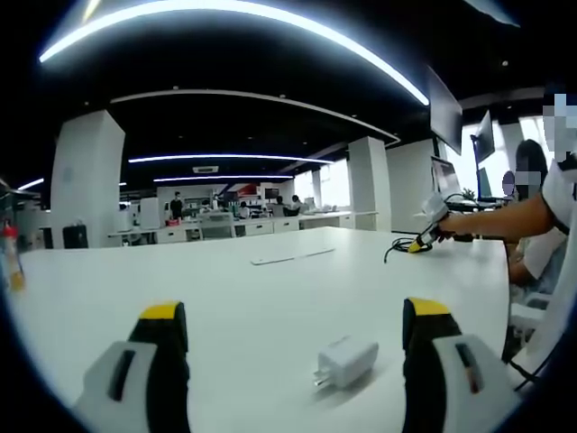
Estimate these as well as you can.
Q1. Please compare the white charger adapter @ x=344, y=362 and the white table @ x=270, y=299 and say which is nearer to the camera.
A1. the white charger adapter

Q2. Which is the closer of the two, the spot at x=225, y=179 or the spot at x=361, y=170?
A2. the spot at x=361, y=170

Q3. Distance of the white charger adapter @ x=344, y=362 relative to the white table @ x=270, y=299 in metres?
A3. 0.23 m

Q4. Need depth of the spot at x=396, y=161 from the camera. Answer in metres.
A4. 4.89 m

